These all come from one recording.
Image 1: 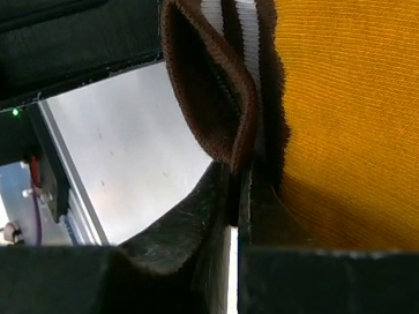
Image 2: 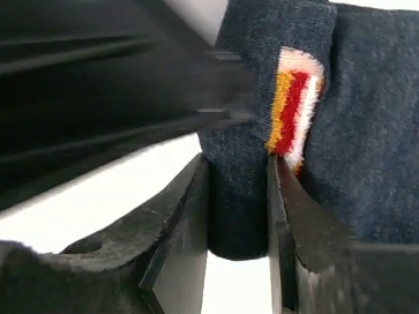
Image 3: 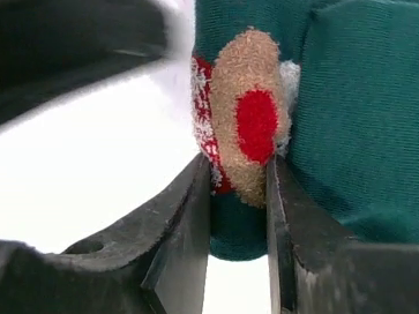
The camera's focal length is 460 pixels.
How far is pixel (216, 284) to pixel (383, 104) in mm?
97 mm
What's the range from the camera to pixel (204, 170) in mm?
134 mm
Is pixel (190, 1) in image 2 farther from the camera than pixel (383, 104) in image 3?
yes
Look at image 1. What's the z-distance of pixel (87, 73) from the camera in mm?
144 mm
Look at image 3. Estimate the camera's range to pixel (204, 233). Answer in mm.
139 mm
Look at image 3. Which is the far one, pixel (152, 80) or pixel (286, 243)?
pixel (152, 80)
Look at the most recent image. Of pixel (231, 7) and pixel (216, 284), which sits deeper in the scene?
pixel (216, 284)
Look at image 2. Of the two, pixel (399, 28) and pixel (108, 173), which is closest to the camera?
pixel (399, 28)
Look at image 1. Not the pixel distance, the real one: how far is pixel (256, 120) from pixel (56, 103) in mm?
296 mm
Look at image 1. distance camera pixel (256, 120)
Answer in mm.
136 mm
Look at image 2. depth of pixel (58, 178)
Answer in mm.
95 mm
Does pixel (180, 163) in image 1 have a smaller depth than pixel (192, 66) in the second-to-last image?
no
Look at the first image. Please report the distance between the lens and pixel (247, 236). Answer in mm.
84 mm
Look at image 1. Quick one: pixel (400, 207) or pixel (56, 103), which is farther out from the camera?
pixel (56, 103)
